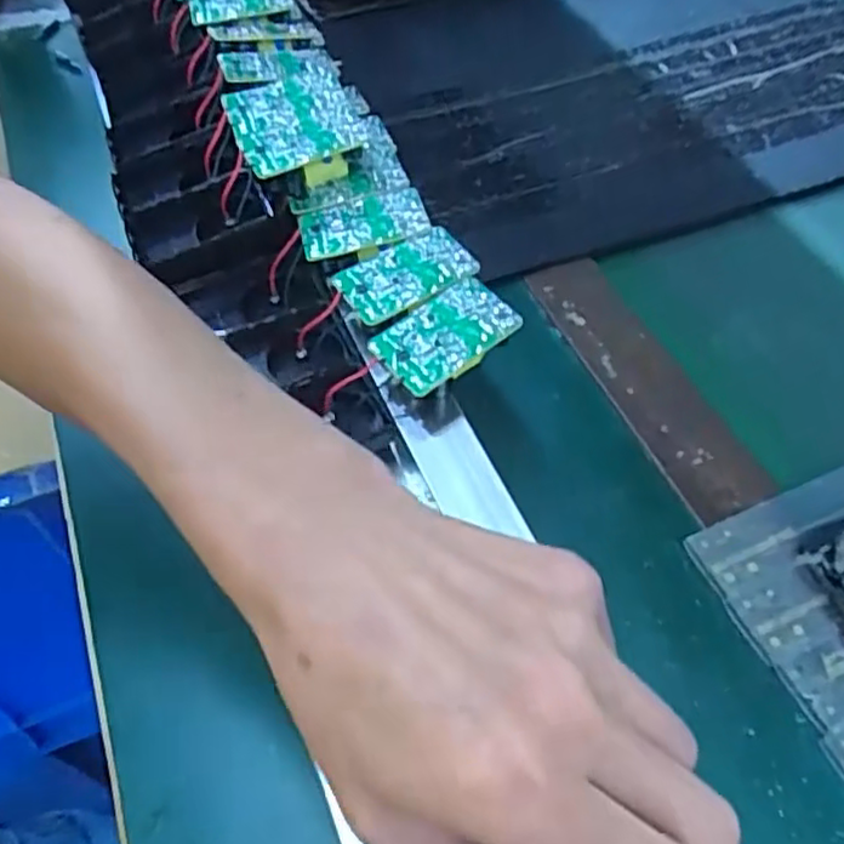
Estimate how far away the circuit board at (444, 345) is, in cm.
35.5
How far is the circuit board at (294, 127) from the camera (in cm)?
41.5
